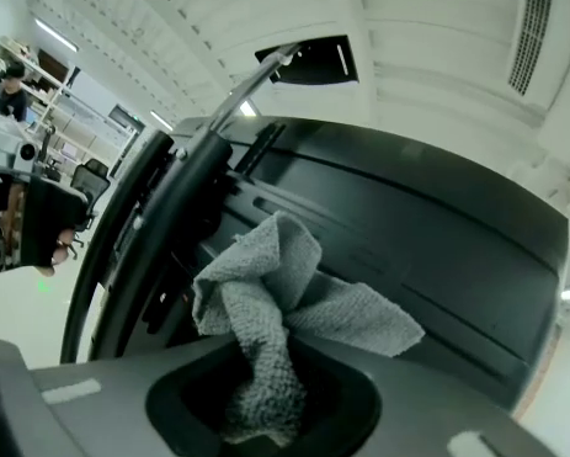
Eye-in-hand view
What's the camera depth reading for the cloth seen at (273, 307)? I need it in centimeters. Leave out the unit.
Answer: 9.5
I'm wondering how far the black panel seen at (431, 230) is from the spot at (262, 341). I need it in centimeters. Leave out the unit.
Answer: 21.1
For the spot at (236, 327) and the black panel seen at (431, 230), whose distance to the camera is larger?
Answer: black panel seen at (431, 230)
